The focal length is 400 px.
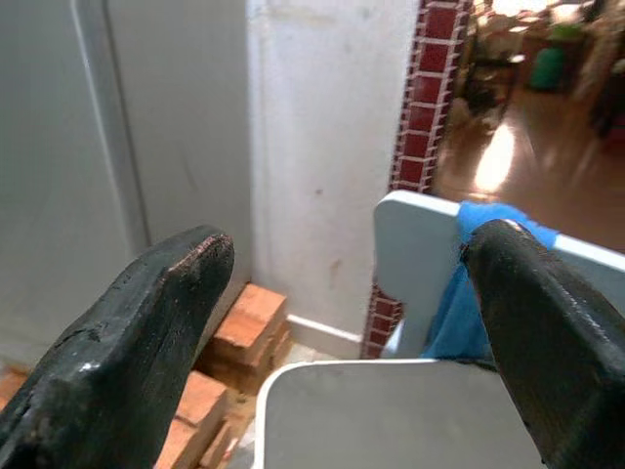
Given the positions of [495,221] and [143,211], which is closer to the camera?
[495,221]

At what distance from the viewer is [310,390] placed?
0.47 meters

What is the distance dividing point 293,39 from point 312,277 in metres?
0.53

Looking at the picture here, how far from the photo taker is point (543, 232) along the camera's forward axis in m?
0.41

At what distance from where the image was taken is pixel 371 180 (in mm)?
815

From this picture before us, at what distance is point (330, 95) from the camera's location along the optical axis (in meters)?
0.77

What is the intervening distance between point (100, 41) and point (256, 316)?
64.3 cm

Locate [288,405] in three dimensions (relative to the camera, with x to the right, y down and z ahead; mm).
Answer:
(-27, 204, 453)

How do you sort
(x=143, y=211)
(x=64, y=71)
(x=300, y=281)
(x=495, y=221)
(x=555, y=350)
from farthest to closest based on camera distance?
(x=300, y=281), (x=143, y=211), (x=64, y=71), (x=495, y=221), (x=555, y=350)

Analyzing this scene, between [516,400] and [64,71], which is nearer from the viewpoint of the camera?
[516,400]

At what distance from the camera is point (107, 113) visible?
17.90 inches

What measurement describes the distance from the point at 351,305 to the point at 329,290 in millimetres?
64

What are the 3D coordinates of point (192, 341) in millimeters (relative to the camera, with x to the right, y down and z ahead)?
(-24, 23, 82)

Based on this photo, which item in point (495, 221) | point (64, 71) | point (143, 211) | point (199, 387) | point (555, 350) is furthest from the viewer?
point (199, 387)

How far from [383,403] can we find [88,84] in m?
0.48

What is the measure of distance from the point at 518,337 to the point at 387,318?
868mm

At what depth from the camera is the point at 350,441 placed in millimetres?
419

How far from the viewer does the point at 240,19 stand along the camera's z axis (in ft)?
2.41

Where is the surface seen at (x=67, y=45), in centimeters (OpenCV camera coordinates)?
(-25.0, -18.7, 40.8)

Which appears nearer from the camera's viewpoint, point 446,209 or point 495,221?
point 495,221

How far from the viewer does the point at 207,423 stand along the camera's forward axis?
2.377 ft

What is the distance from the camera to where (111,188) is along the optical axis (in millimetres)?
481

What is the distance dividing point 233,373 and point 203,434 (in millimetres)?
193
